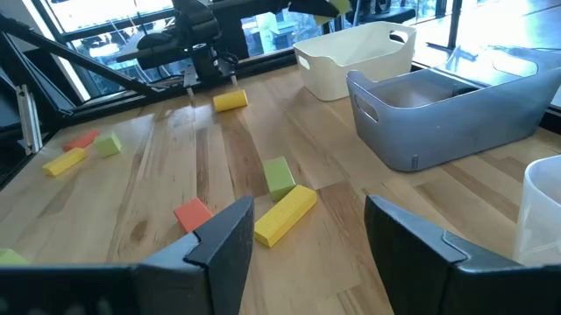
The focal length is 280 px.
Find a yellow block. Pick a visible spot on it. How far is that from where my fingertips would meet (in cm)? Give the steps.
Where the fingertips would meet: at (312, 206), depth ≈ 10.9 cm
Yellow block: at (291, 208), depth ≈ 28.1 cm
Forward = object depth − fingertip depth = 28.1 − 10.9 = 17.2 cm
Right of the fingertips ≈ -0.4 cm
Down from the fingertips ≈ 3.1 cm
Distance = √(forward² + right² + down²) = √(17.2² + (-0.4)² + 3.1²) = 17.5 cm
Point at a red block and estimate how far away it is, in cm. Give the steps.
Location: (194, 213)
Opposite edges: (180, 223), (204, 206)
Size in pixels = √((204 − 180)² + (223 − 206)²) = 29 px
Real size ≈ 2.9 cm
Distance = focal length × real size ÷ size in pixels = 280 × 2.9 ÷ 29 = 28.0 cm
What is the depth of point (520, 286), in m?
0.04
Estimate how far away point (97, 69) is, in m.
0.62
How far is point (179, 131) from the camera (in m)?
0.52
